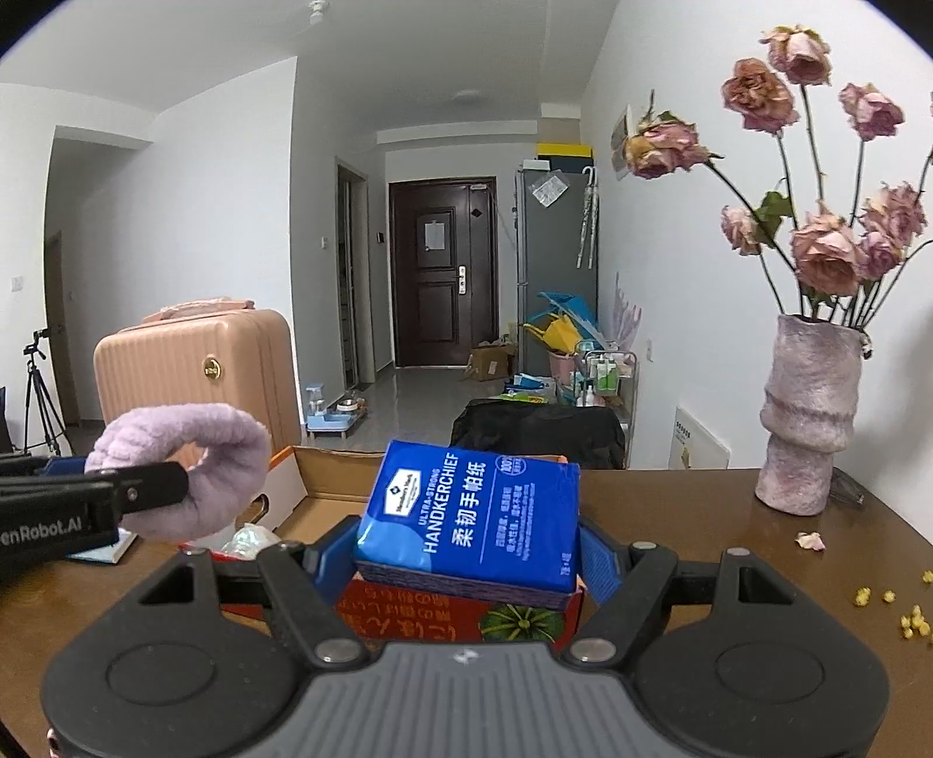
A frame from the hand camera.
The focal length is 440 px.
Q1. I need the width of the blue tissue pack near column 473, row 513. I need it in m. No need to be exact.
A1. roughly 0.06 m

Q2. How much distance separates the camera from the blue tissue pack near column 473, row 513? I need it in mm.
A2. Looks like 130 mm.

